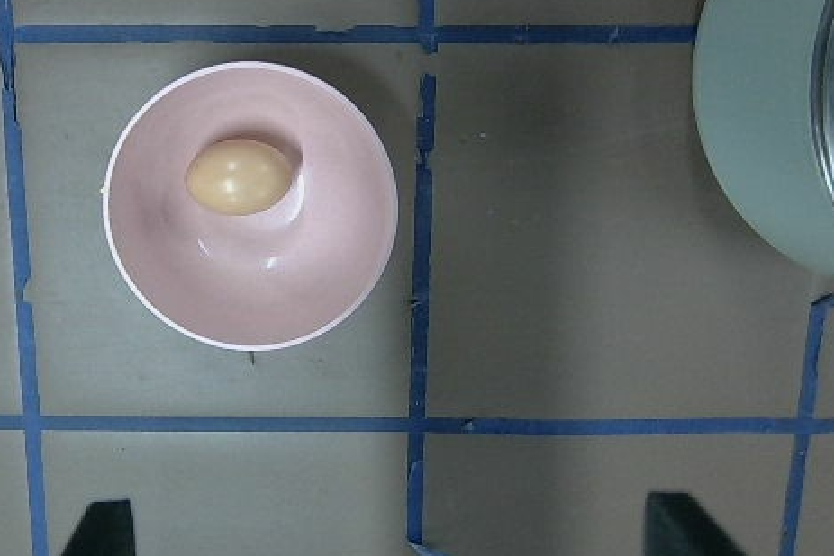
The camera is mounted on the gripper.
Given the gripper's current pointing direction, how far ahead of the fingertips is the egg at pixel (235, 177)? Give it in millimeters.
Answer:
297
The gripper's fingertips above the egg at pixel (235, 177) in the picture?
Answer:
no
